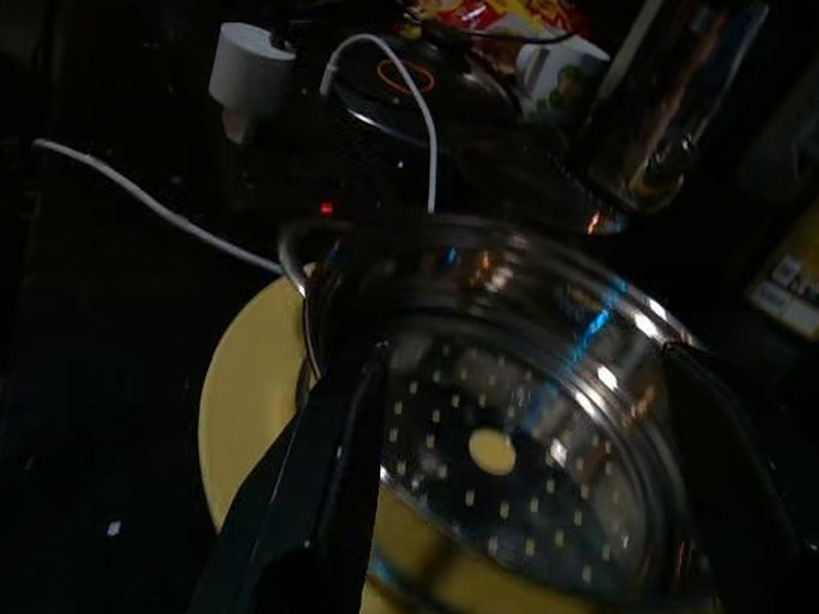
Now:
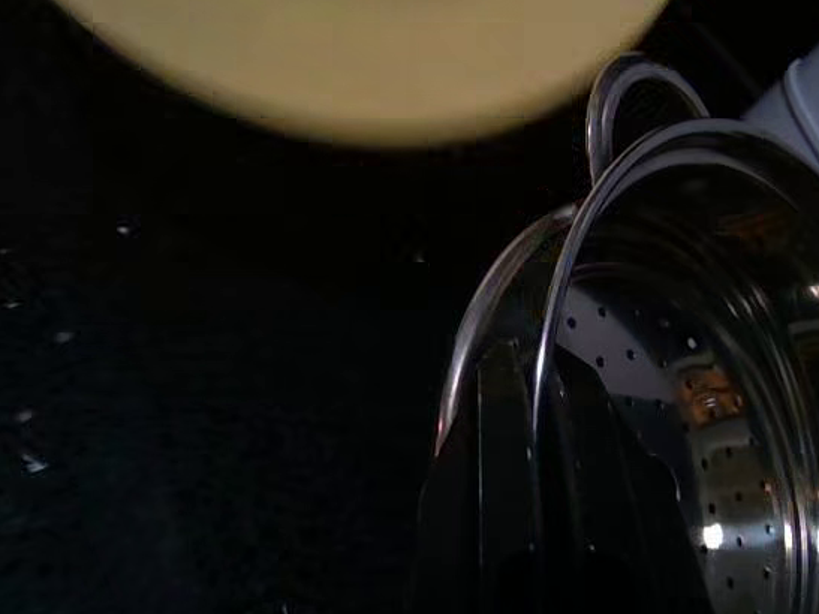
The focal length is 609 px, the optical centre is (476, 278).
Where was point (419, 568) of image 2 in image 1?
on the gripper
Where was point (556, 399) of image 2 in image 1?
on the gripper
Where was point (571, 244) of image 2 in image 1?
on the gripper
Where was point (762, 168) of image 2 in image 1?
moved
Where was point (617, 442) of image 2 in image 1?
on the gripper
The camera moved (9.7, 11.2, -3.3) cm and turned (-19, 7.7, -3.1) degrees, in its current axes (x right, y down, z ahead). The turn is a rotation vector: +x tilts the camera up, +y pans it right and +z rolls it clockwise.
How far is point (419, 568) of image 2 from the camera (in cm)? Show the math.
In image 1: it moves with the camera, so can't triangulate
Depth by eye ~ 6.3 cm
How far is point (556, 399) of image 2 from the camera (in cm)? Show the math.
In image 1: it moves with the camera, so can't triangulate
Depth by eye ~ 8.0 cm
